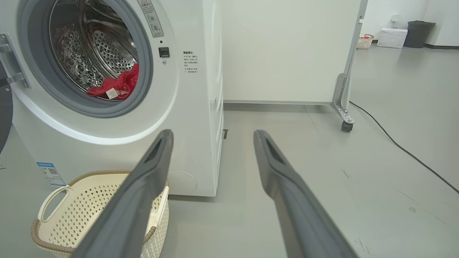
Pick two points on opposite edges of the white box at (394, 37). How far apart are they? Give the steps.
Actual size ≈ 27.2 cm
Opposite edges: (379, 36), (405, 39)
Apparent size = sqrt((405 - 379)^2 + (39 - 36)^2) = 26 px
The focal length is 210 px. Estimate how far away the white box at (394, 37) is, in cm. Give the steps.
Distance = focal length * actual size / apparent size = 210 * 27.2 / 26 = 219.7 cm
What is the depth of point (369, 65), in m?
1.716
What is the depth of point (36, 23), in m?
0.453
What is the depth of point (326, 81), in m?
0.968
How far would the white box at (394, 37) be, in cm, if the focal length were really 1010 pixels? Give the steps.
Distance = focal length * actual size / apparent size = 1010 * 27.2 / 26 = 1056.6 cm
